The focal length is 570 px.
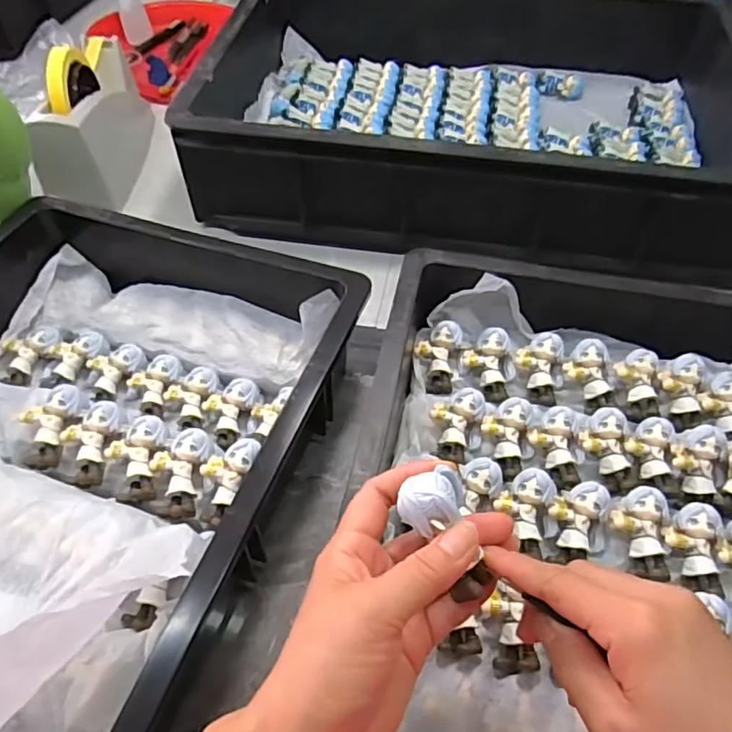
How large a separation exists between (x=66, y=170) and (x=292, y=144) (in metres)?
0.245

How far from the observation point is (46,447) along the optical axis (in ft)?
1.307

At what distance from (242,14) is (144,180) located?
209 mm

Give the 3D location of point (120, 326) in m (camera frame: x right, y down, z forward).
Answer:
(-0.207, -0.032, 0.495)

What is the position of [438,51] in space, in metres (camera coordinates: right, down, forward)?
(0.100, -0.429, 0.822)

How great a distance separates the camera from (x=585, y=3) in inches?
29.85

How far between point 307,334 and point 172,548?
0.643 ft

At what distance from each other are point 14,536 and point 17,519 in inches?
0.43

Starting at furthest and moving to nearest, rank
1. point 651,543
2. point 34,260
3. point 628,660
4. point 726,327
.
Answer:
point 34,260 → point 726,327 → point 651,543 → point 628,660

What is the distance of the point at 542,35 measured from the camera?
792 millimetres

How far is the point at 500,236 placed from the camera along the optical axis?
576 millimetres

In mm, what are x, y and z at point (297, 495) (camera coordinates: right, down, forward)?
(-52, 99, 429)

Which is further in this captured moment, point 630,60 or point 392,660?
point 630,60

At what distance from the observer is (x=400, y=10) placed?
0.800m

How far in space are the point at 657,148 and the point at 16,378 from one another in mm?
711

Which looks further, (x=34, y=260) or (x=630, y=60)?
(x=630, y=60)

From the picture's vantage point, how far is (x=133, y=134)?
2.358 feet

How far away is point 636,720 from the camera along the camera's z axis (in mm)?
198

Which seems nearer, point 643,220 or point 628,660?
point 628,660

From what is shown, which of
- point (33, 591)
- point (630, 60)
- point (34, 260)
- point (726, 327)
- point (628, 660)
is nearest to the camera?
point (628, 660)

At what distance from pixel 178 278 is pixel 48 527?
257 mm

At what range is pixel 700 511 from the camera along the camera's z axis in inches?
14.64

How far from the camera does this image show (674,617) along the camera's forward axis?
210 mm
